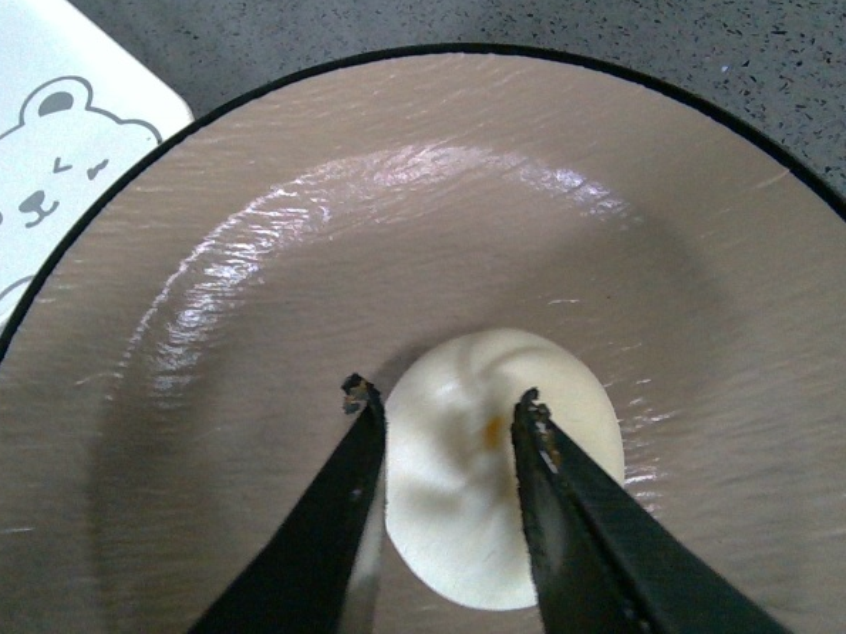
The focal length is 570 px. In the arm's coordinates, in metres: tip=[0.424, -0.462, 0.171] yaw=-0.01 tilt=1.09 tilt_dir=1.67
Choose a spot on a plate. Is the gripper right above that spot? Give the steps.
Plate: pixel (361, 235)
Where the gripper would land: (444, 433)
Gap right in the picture: about -0.026 m
Gap up in the picture: about 0.073 m
Picture right, in the arm's axes = (cos(yaw), sin(yaw)) = (cos(-0.01), sin(-0.01)) = (1.000, -0.010)
Picture up, in the arm's axes = (-sin(yaw), cos(yaw)) = (0.010, 1.000)
Move = gap right * picture right + gap up * picture up = -0.026 * (1.000, -0.010) + 0.073 * (0.010, 1.000) = (-0.025, 0.073) m
Goal = tip + move = (0.424, -0.462) + (-0.025, 0.073) = (0.399, -0.389) m
Distance to move = sqrt((-0.025)^2 + 0.073^2) = 0.077 m
Lined up (within 0.02 m)? 0.077 >= 0.02, so no
